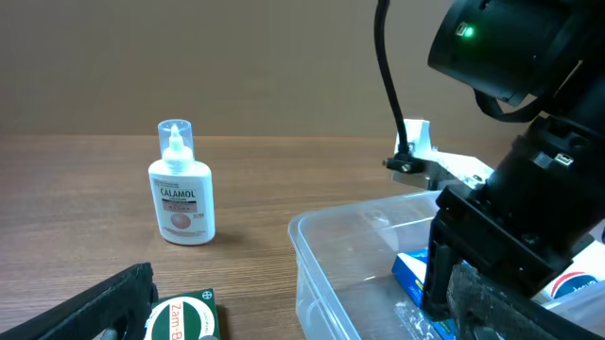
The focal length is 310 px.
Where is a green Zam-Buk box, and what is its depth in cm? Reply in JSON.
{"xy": [183, 317], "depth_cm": 23.7}
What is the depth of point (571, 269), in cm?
29.6
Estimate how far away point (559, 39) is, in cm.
13.5
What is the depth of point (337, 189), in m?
0.476
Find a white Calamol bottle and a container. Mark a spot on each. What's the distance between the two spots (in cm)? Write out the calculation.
White Calamol bottle: pixel (180, 175), depth ~ 29.5 cm
Container: pixel (350, 239), depth ~ 29.0 cm
Gap in the image plane ~ 17.4 cm
Depth gap = 29.5 - 29.0 = 0.5 cm
Distance = sqrt(gap in the image plane**2 + depth gap**2) = sqrt(17.4**2 + 0.5**2) = 17.4 cm
